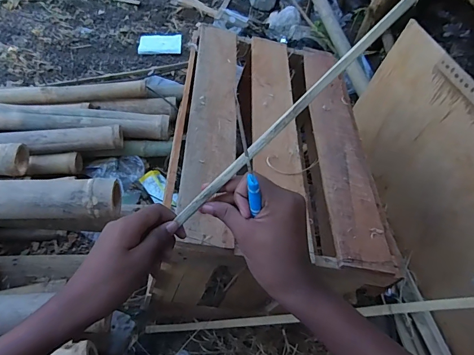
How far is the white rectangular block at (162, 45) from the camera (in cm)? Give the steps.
Endpoints: (138, 44), (181, 44)
Real size ≈ 18.3 cm
Size in pixels = 181 − 138 = 43 px
Focal length ≈ 350 px
Distance from the camera = focal length × real size ÷ size in pixels = 350 × 18.3 ÷ 43 = 149.0 cm
